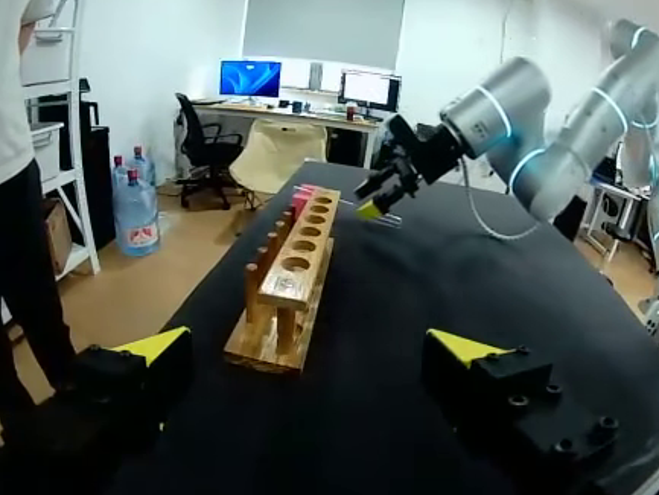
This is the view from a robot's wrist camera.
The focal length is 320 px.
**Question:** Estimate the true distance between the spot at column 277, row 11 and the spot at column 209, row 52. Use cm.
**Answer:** roughly 80 cm

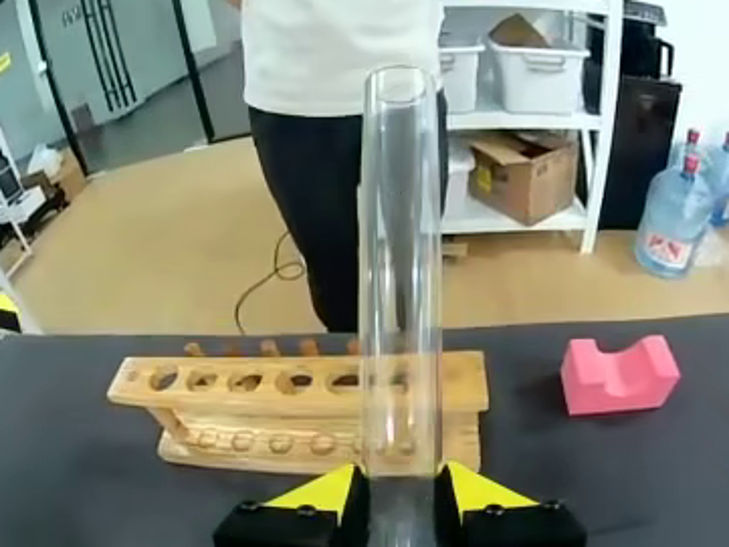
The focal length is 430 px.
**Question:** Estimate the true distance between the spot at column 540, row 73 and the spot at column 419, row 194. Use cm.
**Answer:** roughly 128 cm

